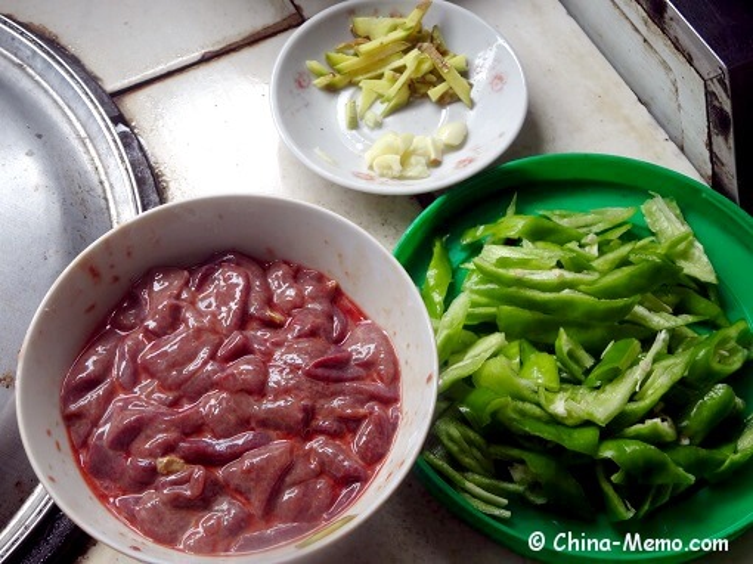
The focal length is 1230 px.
A grasp on the green pepper strip at pixel <560, 303> requires a jaw opening of about 11 mm.
The maximum extent of the green pepper strip at pixel <560, 303> is roughly 65 mm.
